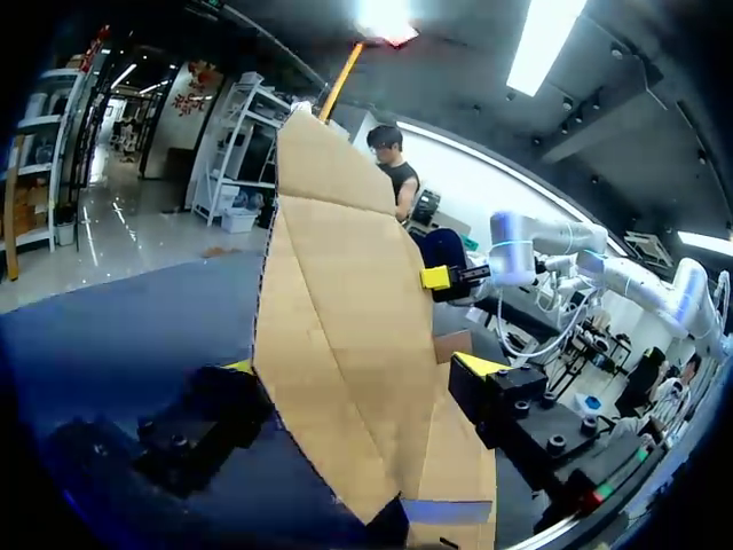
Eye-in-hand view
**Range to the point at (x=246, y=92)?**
around 211.4 centimetres

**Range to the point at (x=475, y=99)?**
around 303.1 centimetres

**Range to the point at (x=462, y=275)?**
around 32.7 centimetres

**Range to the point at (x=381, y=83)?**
around 371.5 centimetres

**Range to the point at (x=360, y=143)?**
around 457.8 centimetres

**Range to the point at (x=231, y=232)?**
around 251.1 centimetres

